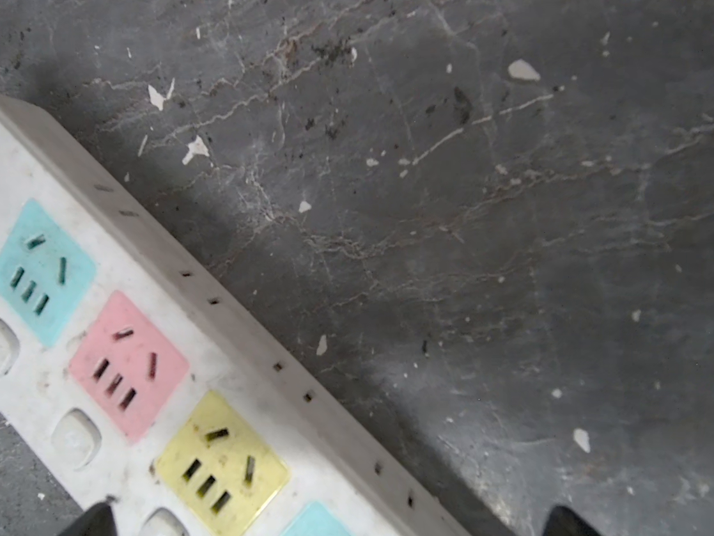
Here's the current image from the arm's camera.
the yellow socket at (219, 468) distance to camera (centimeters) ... 12.8
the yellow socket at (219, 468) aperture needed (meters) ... 0.033
